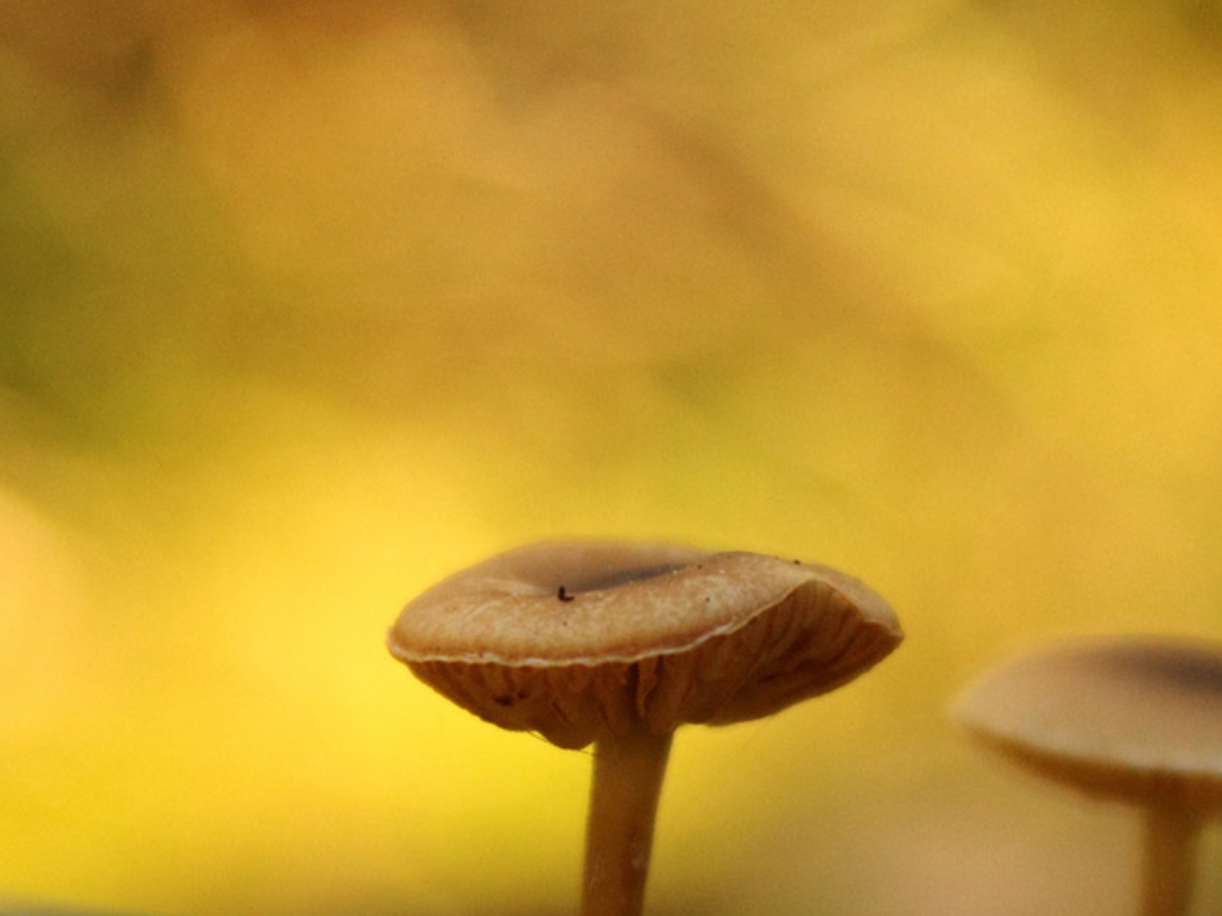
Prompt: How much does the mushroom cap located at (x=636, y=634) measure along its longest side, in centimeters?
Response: 1.9 cm.

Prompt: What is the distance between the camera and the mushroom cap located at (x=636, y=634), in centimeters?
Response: Depth: 8.6 cm.

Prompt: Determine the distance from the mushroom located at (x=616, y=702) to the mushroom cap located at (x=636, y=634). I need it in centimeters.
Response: That's roughly 1.1 cm.

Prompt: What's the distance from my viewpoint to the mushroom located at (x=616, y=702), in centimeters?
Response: The camera is 9.6 cm from the mushroom located at (x=616, y=702).

